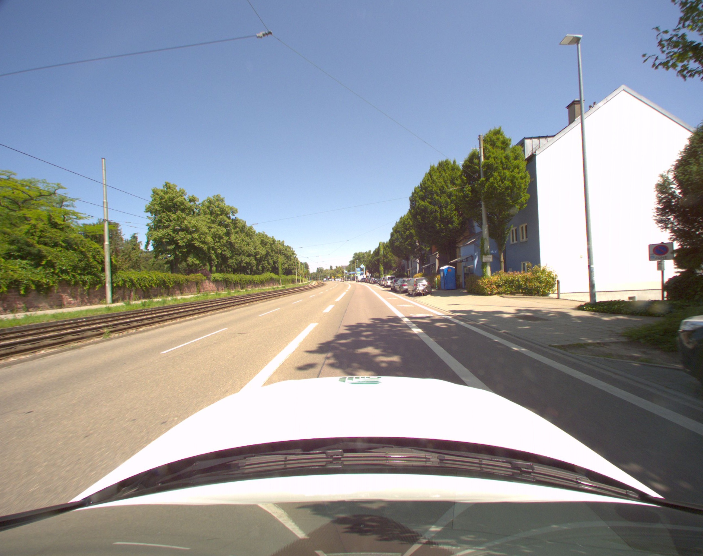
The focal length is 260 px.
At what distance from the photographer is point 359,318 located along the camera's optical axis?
393 inches

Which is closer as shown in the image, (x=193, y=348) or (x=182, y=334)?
(x=193, y=348)

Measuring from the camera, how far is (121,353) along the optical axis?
6252 millimetres

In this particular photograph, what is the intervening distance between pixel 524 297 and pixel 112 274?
31424 mm

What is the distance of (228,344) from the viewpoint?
6.59 m

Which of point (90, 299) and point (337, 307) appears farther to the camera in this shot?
point (90, 299)

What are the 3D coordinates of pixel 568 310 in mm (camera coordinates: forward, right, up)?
(9696, 7818, -1258)

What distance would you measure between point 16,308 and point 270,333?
19.4m

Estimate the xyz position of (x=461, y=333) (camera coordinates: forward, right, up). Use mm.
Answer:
(7081, 2823, -1521)

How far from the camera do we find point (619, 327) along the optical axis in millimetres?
6553

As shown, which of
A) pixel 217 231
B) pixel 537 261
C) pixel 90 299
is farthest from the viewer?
pixel 217 231

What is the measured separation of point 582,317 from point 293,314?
10577 mm

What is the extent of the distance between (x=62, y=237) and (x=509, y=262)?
33592 millimetres

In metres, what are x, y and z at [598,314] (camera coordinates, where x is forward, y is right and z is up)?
(8.65, 7.96, -1.24)

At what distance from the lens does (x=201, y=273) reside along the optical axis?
1454 inches

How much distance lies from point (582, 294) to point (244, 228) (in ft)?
202

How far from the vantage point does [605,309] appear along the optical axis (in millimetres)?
8973

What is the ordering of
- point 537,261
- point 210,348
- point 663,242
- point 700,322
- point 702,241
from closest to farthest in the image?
1. point 700,322
2. point 210,348
3. point 702,241
4. point 663,242
5. point 537,261

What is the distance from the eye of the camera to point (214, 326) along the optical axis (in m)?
9.71

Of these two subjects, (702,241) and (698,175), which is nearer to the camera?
(698,175)

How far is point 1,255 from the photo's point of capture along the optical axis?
16.1m

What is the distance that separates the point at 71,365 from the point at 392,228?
4778 cm

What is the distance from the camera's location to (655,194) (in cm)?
818
